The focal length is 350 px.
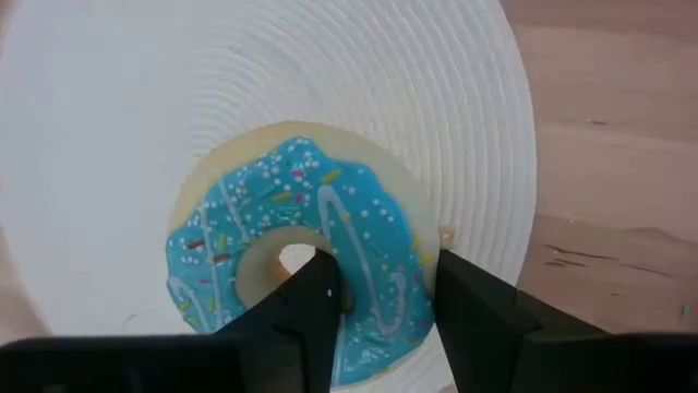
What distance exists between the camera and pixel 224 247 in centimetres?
9.2

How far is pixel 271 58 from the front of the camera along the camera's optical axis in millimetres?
196

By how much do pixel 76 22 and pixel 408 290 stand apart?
27.6 centimetres

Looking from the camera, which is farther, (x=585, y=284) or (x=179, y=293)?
(x=585, y=284)

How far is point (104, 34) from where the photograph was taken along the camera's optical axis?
225 millimetres

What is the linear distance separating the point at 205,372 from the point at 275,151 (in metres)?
0.057

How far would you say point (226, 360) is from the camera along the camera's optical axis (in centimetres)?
3.6

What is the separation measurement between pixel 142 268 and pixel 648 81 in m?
0.299

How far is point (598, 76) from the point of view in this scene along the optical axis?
0.156m

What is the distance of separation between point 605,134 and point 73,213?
1.074ft

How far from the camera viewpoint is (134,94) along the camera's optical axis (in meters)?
0.224

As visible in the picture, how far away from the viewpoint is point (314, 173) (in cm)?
8.3

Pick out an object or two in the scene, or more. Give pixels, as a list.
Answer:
- larger blue-iced donut (295, 251)

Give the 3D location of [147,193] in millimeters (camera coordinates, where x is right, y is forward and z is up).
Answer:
(-132, 230, 2)

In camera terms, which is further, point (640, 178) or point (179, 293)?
point (640, 178)

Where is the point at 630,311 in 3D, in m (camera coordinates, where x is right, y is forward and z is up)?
(0.131, 0.164, -0.053)

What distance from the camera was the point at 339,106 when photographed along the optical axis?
0.189 metres
